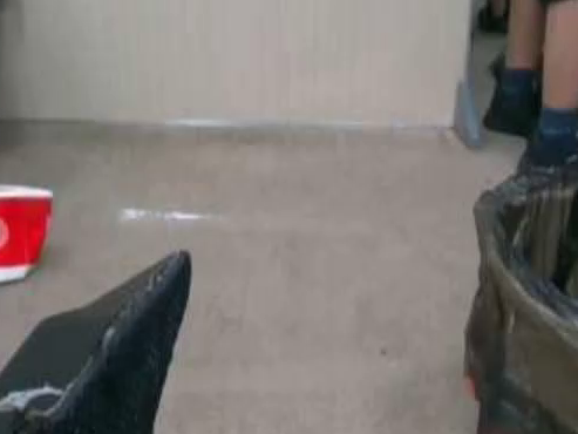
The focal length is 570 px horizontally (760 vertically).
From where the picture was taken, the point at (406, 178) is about one hundred thirty-one centimetres away.
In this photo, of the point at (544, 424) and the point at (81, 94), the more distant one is the point at (81, 94).
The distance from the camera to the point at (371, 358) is eighty-three centimetres.
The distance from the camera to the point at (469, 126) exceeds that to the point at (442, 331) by fifty-nine centimetres.
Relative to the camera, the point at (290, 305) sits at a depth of ninety-three centimetres.
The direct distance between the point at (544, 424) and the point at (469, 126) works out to one hundred eight centimetres.
